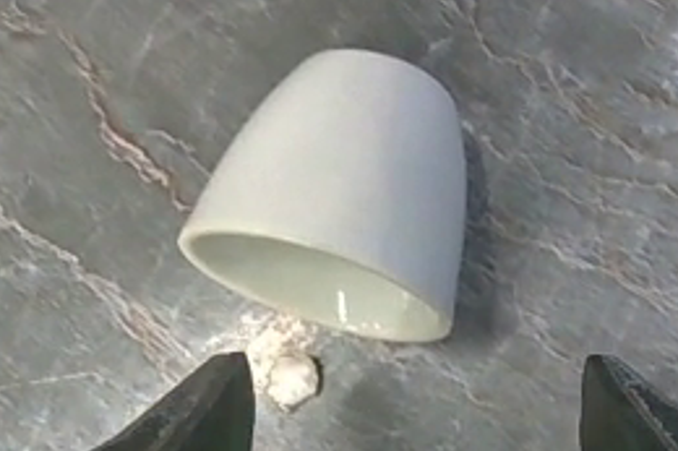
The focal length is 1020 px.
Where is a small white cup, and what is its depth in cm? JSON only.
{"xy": [327, 217], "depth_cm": 14.6}
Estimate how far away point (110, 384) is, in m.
0.191
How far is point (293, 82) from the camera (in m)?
0.165
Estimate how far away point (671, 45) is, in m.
0.187
